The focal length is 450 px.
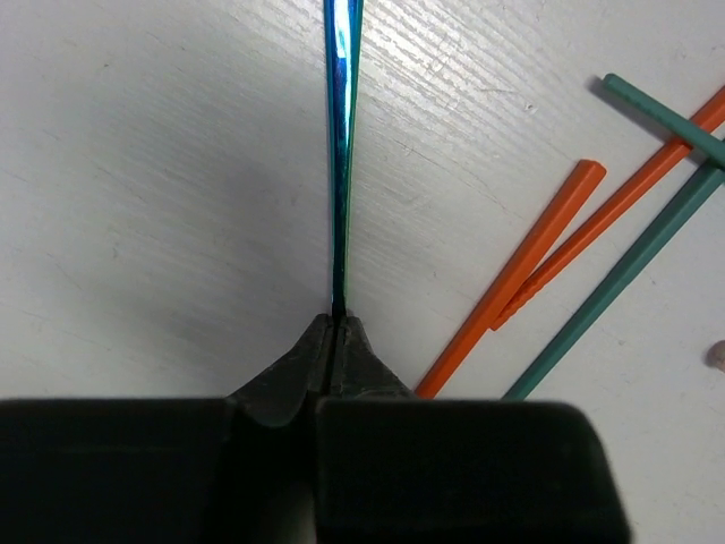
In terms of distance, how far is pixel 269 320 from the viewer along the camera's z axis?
0.484 ft

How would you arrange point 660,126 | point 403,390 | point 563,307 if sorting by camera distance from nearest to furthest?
point 403,390
point 660,126
point 563,307

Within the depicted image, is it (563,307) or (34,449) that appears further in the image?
(563,307)

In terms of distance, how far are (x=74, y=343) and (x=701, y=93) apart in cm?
21.0

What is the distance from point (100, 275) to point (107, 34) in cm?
6.8

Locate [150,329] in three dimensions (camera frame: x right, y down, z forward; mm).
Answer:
(-67, 17, 145)

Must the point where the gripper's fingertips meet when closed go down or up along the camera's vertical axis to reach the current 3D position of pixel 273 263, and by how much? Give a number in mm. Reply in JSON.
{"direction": "up", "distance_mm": 21}

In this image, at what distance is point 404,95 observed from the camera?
0.124m

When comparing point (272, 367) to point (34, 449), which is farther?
point (272, 367)

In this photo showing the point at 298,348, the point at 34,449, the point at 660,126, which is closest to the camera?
the point at 34,449

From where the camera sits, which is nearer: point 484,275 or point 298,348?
point 298,348

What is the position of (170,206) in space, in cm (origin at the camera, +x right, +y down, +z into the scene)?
(-5.4, -2.1, 13.1)

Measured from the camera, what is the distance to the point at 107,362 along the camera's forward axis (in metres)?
0.149

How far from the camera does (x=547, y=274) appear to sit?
0.147m

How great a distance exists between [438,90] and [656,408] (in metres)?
0.153

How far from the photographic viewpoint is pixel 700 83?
129 millimetres

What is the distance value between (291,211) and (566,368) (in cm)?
11.6

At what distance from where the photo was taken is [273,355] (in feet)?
0.501

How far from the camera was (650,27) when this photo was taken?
0.402 ft

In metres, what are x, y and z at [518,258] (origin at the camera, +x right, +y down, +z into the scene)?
(0.053, -0.006, 0.144)

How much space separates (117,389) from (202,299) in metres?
0.047

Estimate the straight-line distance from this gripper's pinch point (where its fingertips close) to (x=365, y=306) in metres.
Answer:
0.011

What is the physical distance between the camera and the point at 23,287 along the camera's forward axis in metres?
0.137

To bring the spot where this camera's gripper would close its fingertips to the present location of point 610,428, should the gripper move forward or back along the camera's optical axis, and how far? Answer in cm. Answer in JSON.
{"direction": "forward", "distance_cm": 3.0}

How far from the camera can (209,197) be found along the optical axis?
0.131 metres

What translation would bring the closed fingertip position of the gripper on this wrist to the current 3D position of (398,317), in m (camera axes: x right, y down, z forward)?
(0.020, -0.003, 0.002)

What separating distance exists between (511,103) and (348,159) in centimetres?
5.0
